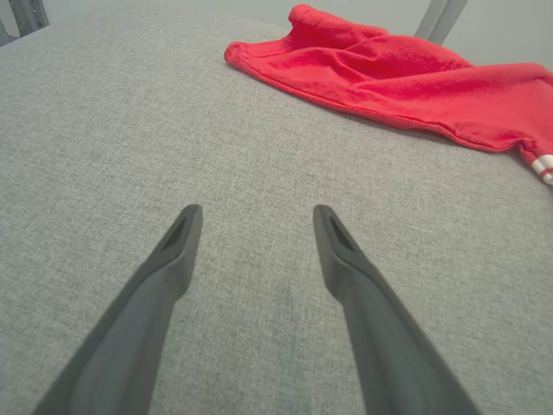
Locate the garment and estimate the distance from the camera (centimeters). (399,86), 24.5 cm
